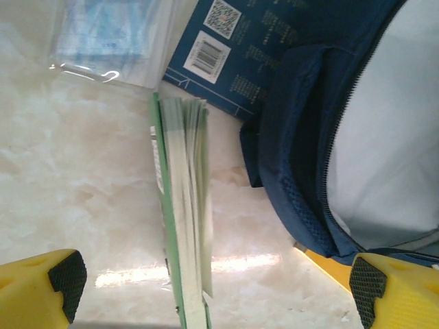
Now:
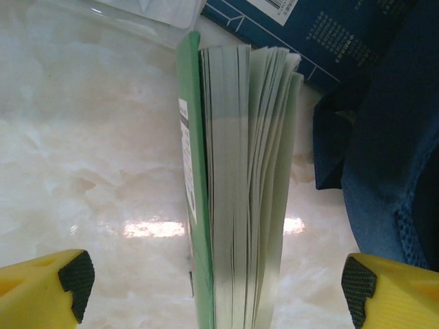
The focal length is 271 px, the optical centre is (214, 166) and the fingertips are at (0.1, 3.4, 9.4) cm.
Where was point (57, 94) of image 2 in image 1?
[68, 132]
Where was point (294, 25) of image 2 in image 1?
[221, 83]
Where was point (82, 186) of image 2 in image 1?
[83, 197]
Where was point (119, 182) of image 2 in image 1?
[110, 193]
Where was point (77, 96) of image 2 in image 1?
[81, 134]
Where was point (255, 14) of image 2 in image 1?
[196, 78]
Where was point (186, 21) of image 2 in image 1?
[153, 84]
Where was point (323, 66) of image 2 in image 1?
[243, 106]
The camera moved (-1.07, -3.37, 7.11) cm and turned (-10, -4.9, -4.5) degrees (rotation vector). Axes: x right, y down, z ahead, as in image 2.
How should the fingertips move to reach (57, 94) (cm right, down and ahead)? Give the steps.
In image 1: (68, 132)
Lens distortion: small
Corrected for the turn = (68, 132) rotated by (10, 4.9, 4.5) degrees = (96, 74)
Disparity in x = 96 − 57 = 39 px
Pixels from centre = 96 − 214 = -118 px
Depth = (focal length × move right − pixels from centre × move ahead) ÷ disparity = (271 × (-1.07) − (-118) × 7.11) ÷ 39 = (-289.97 − (-838.98)) ÷ 39 = 549.01 ÷ 39 = 14.1 cm
Right of the camera = (x − centre x) × depth ÷ focal length = (57 − 214) × 14.1 ÷ 271 = -8.2 cm
Down from the camera = (y − centre y) × depth ÷ focal length = (94 − 166) × 14.1 ÷ 271 = -3.7 cm
Offset = (right, down, depth) − fingertips = (-8.2, -3.7, 14.1) − (0.1, 3.4, 9.4) = (-8.3, -7.1, 4.7) cm
Between the fingers? no
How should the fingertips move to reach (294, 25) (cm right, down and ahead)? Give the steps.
In image 1: (221, 83)
Lens distortion: small
Corrected for the turn = (221, 83) rotated by (10, 4.9, 4.5) degrees = (255, 29)
Disparity in x = 255 − 294 = -39 px
Pixels from centre = 255 − 214 = 41 px
Depth = (focal length × move right − pixels from centre × move ahead) ÷ disparity = (271 × (-1.07) − 41 × 7.11) ÷ (-39) = (-289.97 − 291.51) ÷ (-39) = -581.48 ÷ (-39) = 14.9 cm
Right of the camera = (x − centre x) × depth ÷ focal length = (294 − 214) × 14.9 ÷ 271 = 4.4 cm
Down from the camera = (y − centre y) × depth ÷ focal length = (25 − 166) × 14.9 ÷ 271 = -7.8 cm
Offset = (right, down, depth) − fingertips = (4.4, -7.8, 14.9) − (0.1, 3.4, 9.4) = (4.3, -11.2, 5.5) cm
Between the fingers? no
